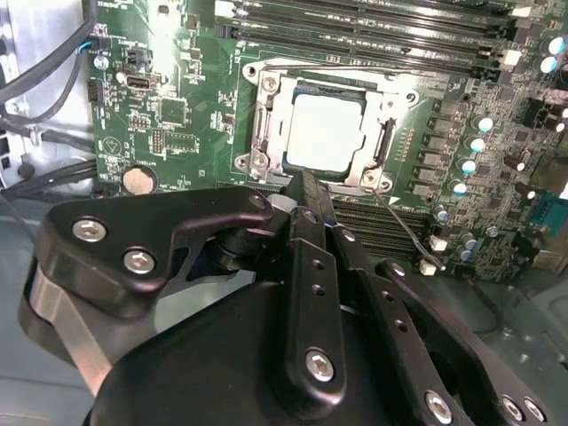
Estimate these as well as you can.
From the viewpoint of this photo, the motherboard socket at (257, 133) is twenty-one centimetres away.
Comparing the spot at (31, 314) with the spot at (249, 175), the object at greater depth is the spot at (249, 175).
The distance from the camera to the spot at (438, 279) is twenty-six centimetres.
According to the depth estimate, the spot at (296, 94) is twenty centimetres from the camera.
